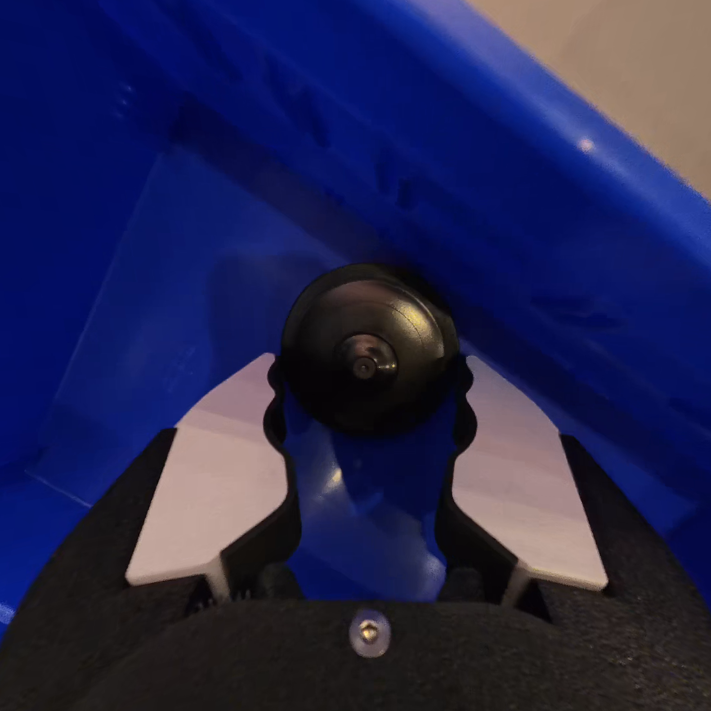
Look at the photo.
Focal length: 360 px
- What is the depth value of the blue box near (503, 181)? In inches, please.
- The blue box near (503, 181) sits about 2.0 in away.
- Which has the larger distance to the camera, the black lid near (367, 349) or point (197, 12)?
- That's the black lid near (367, 349).
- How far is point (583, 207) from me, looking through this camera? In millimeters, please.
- Looks like 45 mm.
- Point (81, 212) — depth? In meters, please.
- Point (81, 212) sits about 0.129 m away.
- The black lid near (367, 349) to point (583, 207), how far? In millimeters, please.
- 75 mm
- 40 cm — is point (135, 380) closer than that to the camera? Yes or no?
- Yes
